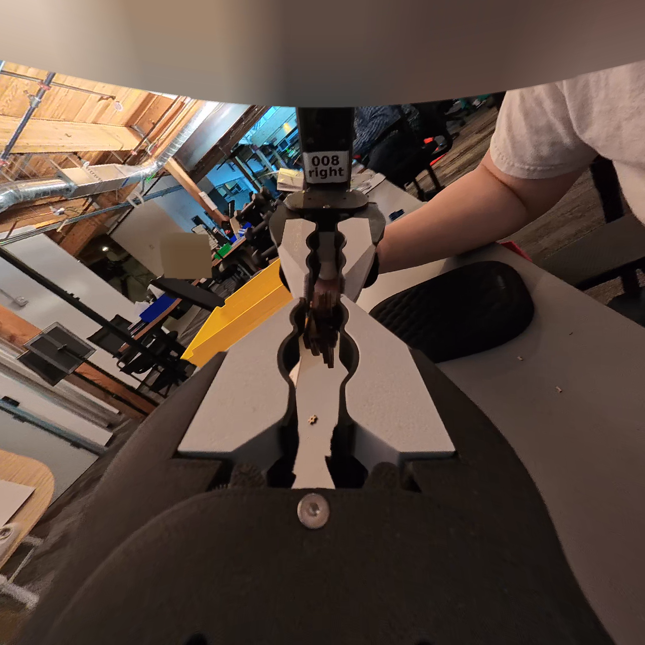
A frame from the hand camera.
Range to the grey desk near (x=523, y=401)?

Its depth is about 0.198 m.

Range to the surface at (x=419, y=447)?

Its depth is about 0.065 m.

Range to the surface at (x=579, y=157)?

Its depth is about 0.272 m.

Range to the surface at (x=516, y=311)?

Its depth is about 0.236 m.

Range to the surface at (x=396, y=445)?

Its depth is about 0.065 m.

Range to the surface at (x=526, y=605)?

Its depth is about 0.040 m.

